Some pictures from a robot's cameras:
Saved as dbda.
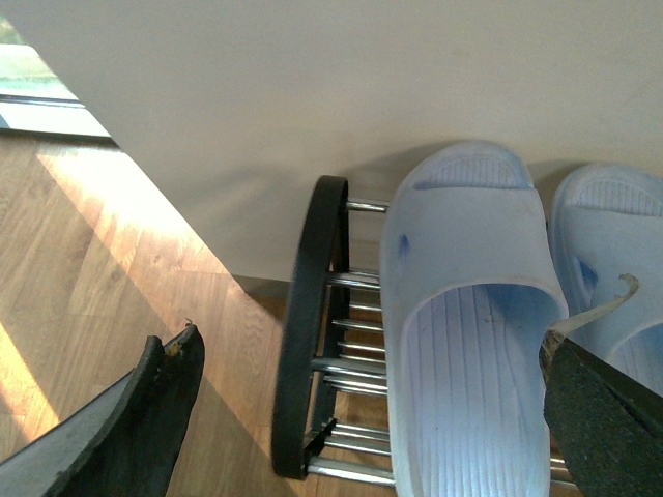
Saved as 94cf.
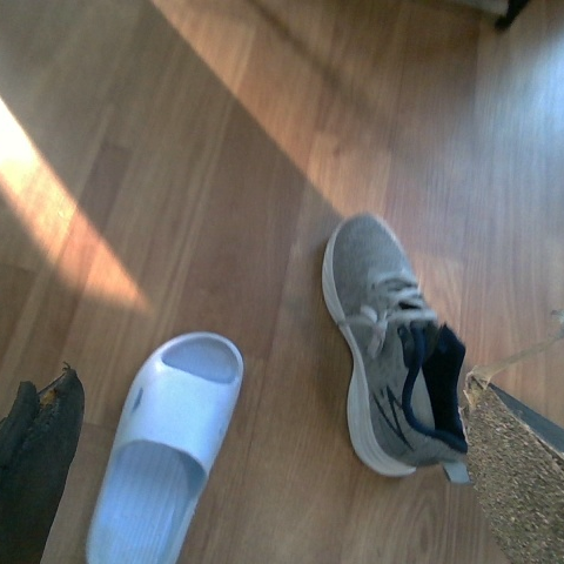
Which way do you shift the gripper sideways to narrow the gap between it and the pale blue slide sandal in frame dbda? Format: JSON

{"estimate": "right"}

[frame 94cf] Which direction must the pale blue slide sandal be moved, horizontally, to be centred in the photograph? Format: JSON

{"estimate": "right"}

